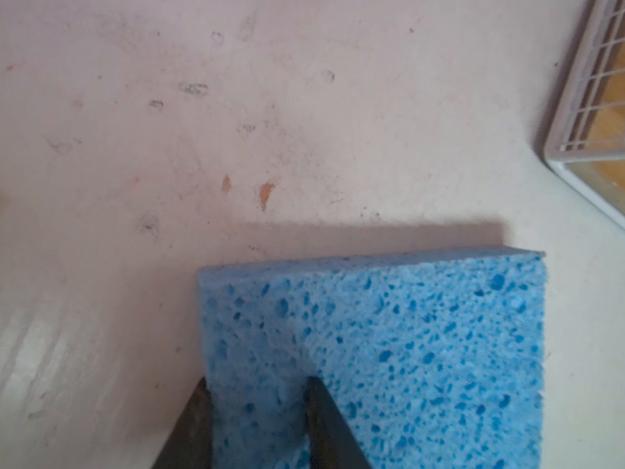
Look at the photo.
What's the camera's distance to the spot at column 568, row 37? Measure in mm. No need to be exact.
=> It's roughly 143 millimetres from the lens.
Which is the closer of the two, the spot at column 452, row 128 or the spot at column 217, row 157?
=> The spot at column 217, row 157 is in front.
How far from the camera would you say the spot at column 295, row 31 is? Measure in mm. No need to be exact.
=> It's 96 millimetres away.
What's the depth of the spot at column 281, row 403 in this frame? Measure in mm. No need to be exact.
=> Somewhere near 92 millimetres.
